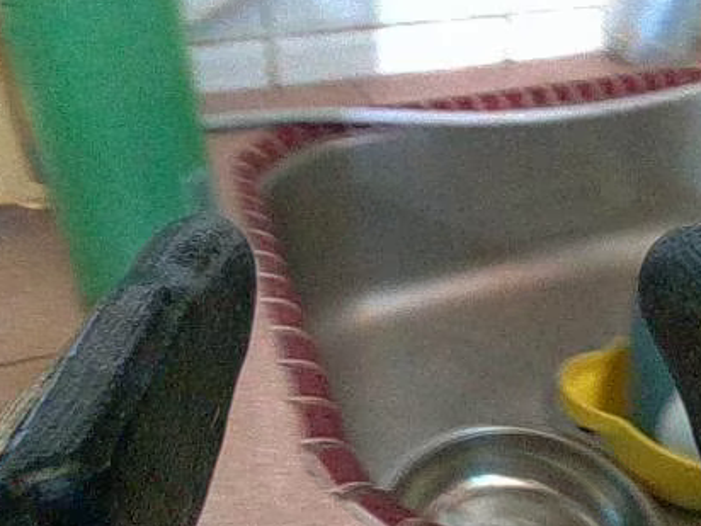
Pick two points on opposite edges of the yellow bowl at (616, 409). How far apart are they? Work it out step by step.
Actual size ≈ 8.7 cm
Edges: (583, 355), (674, 505)
Size in the image = √((674 - 583)² + (505 - 355)²) = 175 px
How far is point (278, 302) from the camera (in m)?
0.277
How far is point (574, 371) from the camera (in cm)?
38.4
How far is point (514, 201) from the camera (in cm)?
50.9
